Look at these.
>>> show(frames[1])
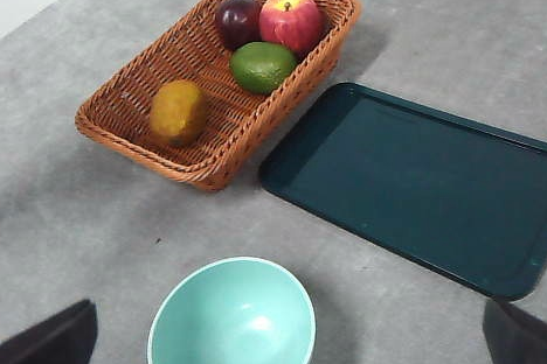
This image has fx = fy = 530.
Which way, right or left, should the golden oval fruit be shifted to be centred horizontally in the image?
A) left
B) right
B

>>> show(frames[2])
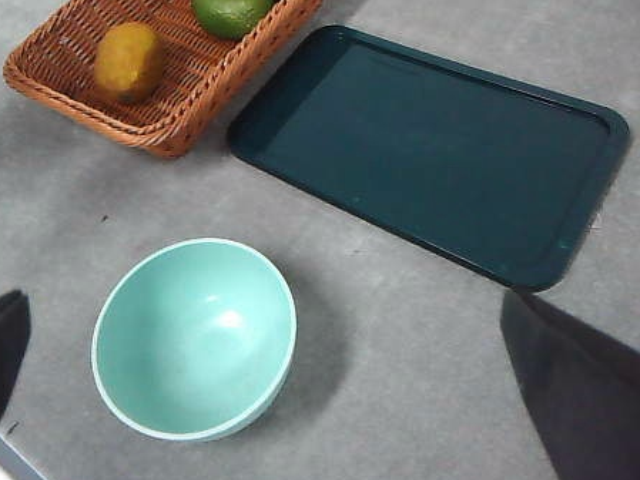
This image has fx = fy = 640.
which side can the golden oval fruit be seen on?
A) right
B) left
B

